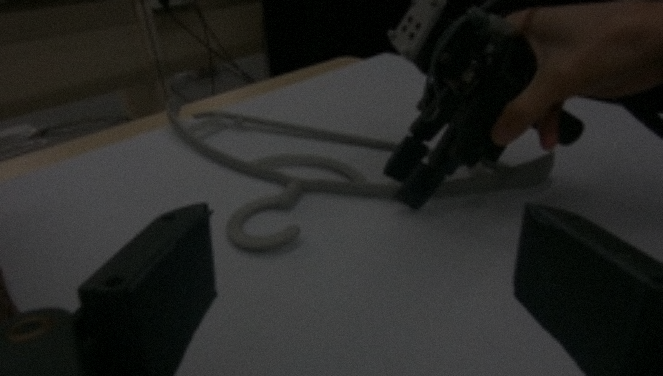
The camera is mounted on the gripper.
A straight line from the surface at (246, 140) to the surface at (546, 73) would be 29.7 cm long.
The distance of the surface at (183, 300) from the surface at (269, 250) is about 21.4 cm.
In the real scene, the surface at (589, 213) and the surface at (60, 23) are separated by 164.3 cm, point to point.
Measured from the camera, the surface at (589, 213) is 32.4 cm away.
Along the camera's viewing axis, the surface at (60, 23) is 137.3 cm out.
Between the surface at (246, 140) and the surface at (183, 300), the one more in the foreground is the surface at (183, 300).
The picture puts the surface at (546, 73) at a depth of 26.2 cm.
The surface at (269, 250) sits 29.5 cm from the camera.
